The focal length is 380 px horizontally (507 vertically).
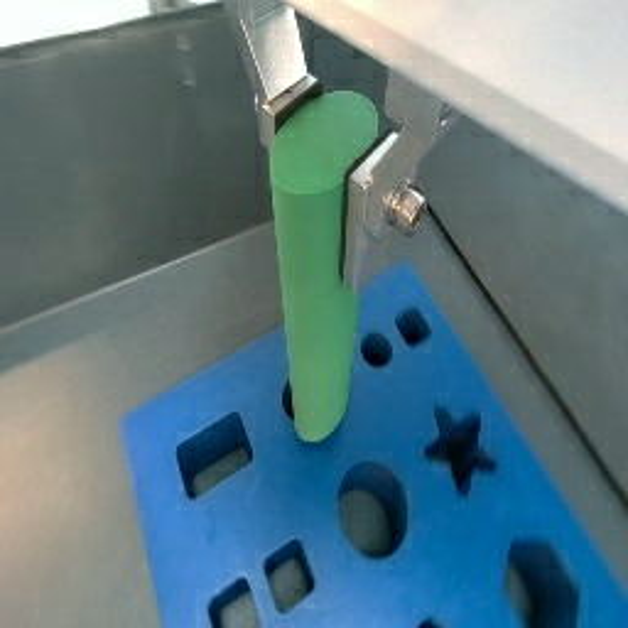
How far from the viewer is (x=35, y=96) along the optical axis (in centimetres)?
26.2

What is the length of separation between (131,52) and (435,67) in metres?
0.27

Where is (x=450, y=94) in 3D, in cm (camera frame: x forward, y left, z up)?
(7.6, -2.9, 3.3)

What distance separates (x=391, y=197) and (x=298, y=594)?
212 millimetres

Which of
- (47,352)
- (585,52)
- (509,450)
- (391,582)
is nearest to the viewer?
(585,52)

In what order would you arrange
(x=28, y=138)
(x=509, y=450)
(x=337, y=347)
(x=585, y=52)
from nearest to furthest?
(x=585, y=52), (x=337, y=347), (x=509, y=450), (x=28, y=138)

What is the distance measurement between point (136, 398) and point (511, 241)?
340 millimetres

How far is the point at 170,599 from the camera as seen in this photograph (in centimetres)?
20.1

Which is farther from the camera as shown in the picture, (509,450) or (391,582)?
(509,450)

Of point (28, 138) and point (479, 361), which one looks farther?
point (479, 361)

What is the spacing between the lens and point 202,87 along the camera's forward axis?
30.5 cm

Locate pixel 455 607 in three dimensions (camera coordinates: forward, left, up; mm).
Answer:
(206, -81, -120)

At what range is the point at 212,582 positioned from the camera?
0.21 meters

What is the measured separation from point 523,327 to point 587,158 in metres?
0.31

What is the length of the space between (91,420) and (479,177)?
37.7 centimetres

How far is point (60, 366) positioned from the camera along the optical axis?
1.018 ft

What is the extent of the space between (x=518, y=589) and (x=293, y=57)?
0.908ft

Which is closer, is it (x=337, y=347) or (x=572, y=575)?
(x=337, y=347)

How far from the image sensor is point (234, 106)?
0.32 meters

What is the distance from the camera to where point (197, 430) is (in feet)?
0.80

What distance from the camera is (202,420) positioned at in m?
0.24

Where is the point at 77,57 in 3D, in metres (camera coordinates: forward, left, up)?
(0.262, 0.159, 0.133)

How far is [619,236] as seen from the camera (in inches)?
11.50
